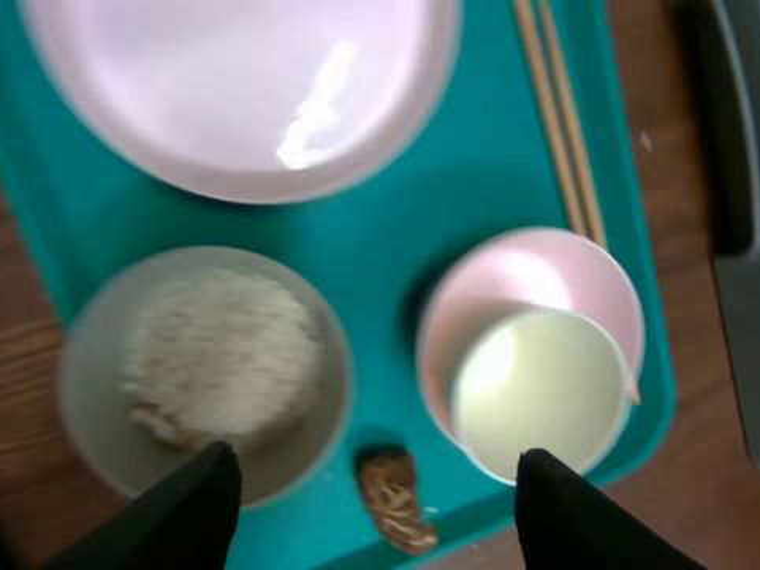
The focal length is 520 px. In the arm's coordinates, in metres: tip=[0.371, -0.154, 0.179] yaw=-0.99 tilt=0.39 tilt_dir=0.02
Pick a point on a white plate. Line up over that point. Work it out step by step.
White plate: at (260, 97)
Where the gripper would land: (307, 313)
Offset right in the image ≈ -0.021 m
Offset up in the image ≈ 0.105 m
Image right, in the arm's axes = (cos(yaw), sin(yaw)) = (cos(-0.99), sin(-0.99)) = (0.549, -0.836)
Image up, in the arm's axes = (-sin(yaw), cos(yaw)) = (0.836, 0.549)
Move = offset right · image right + offset up · image up = -0.021 · (0.549, -0.836) + 0.105 · (0.836, 0.549) = (0.076, 0.075) m
Goal = tip + move = (0.371, -0.154) + (0.076, 0.075) = (0.447, -0.079) m
Length of the move = √(0.076² + 0.075²) = 0.107 m
Lined up before moving (within 0.02 m)? 0.107 ≥ 0.02, so no
